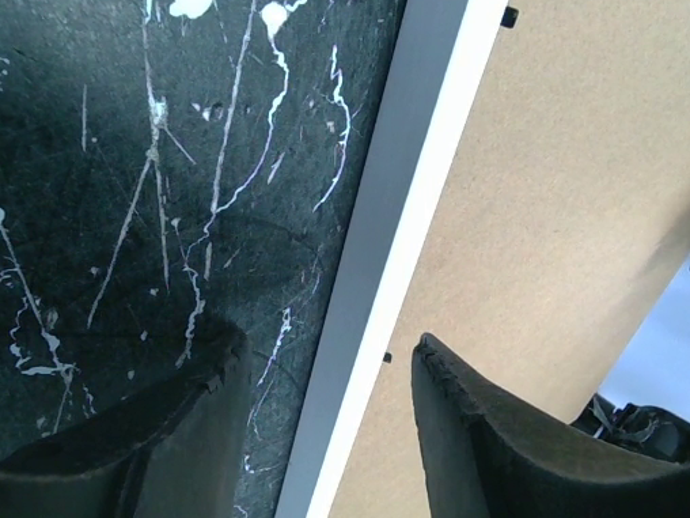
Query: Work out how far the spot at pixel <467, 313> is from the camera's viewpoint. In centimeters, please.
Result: 22.1
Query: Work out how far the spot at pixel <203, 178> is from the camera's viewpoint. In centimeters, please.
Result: 11.1
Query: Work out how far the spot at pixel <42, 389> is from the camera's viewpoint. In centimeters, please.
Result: 11.0
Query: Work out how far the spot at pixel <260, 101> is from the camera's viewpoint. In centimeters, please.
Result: 11.1
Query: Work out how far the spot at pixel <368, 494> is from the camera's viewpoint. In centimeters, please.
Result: 26.7
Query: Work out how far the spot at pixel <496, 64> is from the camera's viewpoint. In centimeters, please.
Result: 14.6
